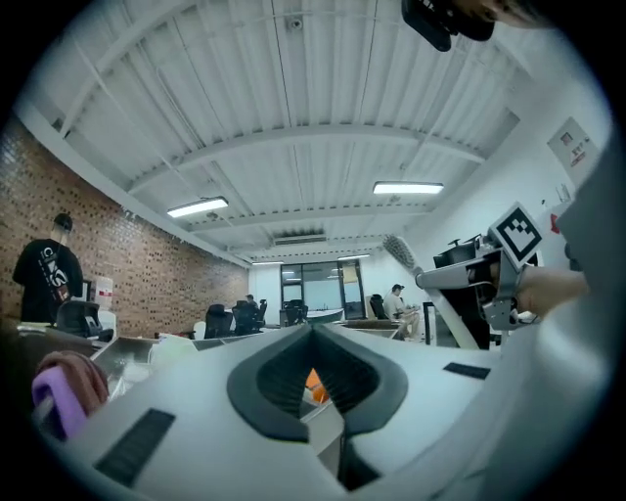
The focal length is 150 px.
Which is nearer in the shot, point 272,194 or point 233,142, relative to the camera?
point 233,142

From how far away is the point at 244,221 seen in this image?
3.662 m

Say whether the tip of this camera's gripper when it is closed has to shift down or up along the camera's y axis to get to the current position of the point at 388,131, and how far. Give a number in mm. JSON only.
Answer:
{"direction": "up", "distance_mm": 1677}

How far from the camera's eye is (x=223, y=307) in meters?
2.309

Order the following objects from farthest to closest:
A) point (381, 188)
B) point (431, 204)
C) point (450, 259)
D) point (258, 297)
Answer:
point (258, 297) → point (431, 204) → point (450, 259) → point (381, 188)

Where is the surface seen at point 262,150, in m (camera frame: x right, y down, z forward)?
(-0.788, -1.501, 1.960)

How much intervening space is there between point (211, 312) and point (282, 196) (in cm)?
271.3

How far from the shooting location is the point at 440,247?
335.6cm

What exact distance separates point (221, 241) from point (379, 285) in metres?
6.291

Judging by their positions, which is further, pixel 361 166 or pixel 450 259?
pixel 450 259

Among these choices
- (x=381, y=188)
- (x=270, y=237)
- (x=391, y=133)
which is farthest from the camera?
(x=270, y=237)

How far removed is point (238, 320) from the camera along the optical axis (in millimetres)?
3622

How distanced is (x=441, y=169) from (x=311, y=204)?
3034 mm

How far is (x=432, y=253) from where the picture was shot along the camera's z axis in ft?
12.015

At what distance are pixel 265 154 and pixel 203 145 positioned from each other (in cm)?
96.8

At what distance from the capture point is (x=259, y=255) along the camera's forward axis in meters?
5.712

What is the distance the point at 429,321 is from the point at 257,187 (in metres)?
3.508

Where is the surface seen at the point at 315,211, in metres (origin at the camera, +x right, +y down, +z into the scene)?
(0.030, -0.932, 3.715)

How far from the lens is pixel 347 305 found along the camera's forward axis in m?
5.789

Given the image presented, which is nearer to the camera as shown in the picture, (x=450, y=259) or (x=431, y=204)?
(x=450, y=259)

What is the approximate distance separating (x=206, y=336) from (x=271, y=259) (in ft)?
12.650

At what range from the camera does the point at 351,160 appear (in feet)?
7.605

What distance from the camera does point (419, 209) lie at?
3.633 m

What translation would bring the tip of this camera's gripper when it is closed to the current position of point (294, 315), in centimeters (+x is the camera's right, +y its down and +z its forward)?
(-54.6, 182.2, 379.2)

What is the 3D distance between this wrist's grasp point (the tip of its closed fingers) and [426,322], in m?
2.049

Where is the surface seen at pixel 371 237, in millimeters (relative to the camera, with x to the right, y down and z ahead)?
(2181, -423, 5470)

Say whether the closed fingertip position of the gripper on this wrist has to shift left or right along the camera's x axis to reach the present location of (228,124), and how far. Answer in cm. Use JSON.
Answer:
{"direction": "left", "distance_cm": 114.6}
